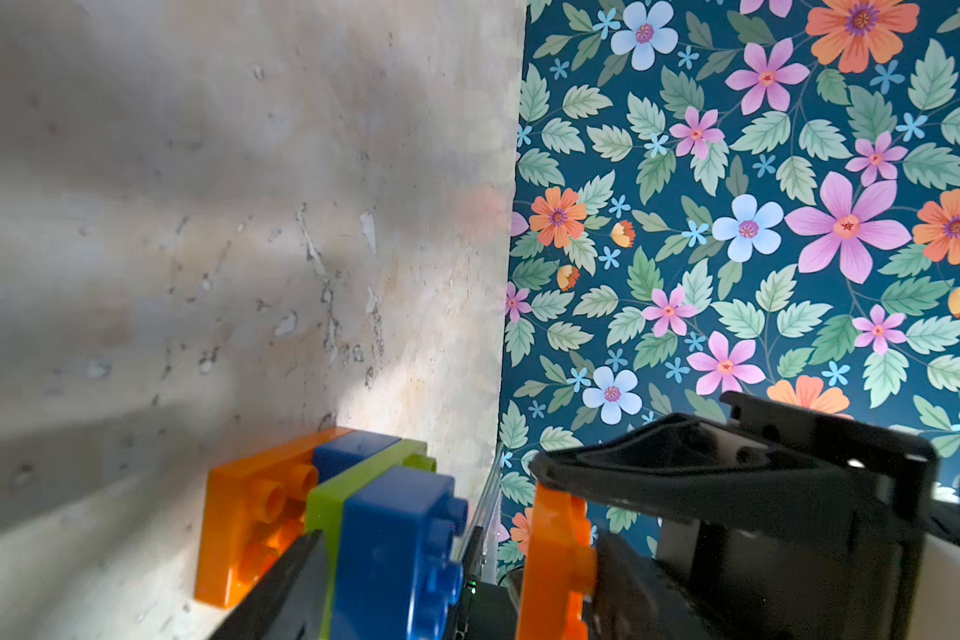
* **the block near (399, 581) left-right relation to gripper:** Left
